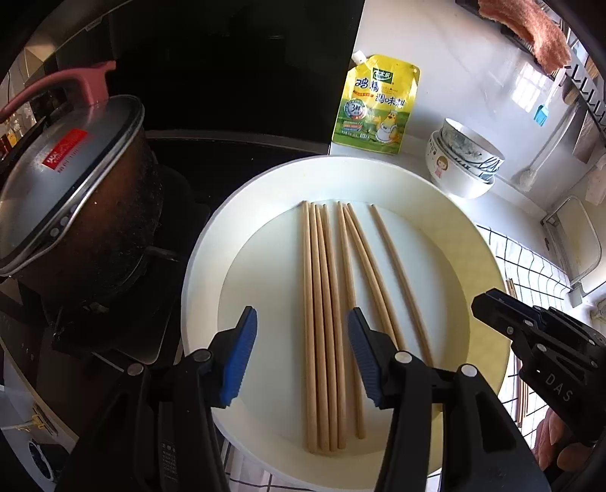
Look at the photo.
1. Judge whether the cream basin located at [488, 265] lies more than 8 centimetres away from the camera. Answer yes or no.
Yes
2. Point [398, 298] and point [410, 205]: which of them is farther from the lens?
point [410, 205]
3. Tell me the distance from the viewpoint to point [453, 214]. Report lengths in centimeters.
21.4
